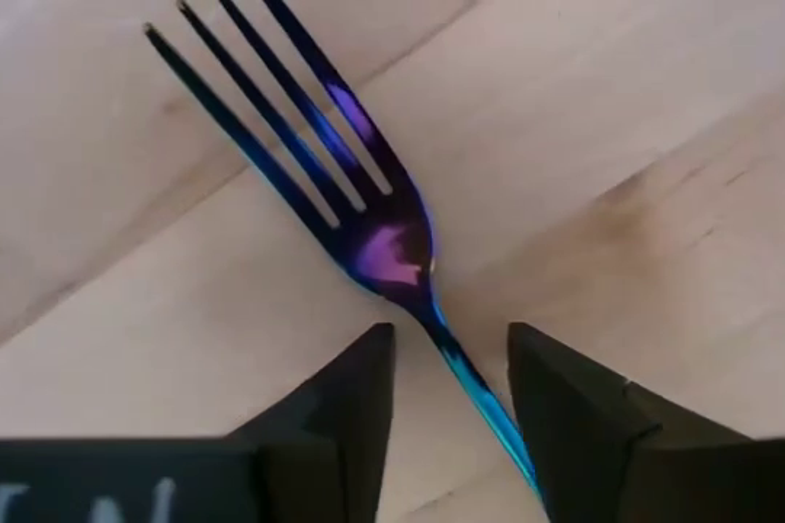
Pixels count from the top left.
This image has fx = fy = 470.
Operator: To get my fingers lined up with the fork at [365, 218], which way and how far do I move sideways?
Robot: left by 0.020 metres
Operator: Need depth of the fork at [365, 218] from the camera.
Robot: 0.099 metres
